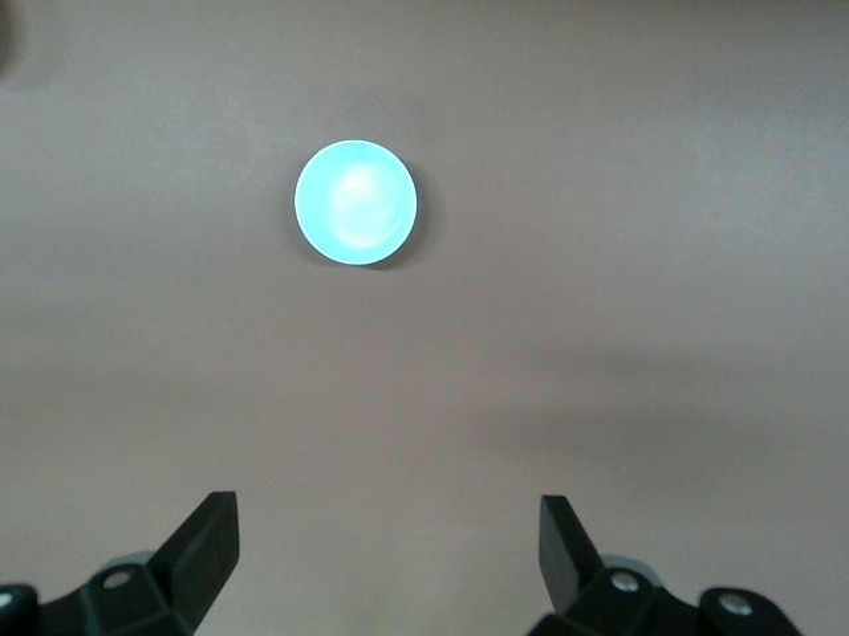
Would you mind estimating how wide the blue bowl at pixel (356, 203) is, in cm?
Side to side, the width of the blue bowl at pixel (356, 203) is about 12.2 cm.
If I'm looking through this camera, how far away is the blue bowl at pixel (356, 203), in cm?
Looking through the camera, the blue bowl at pixel (356, 203) is about 53.4 cm away.
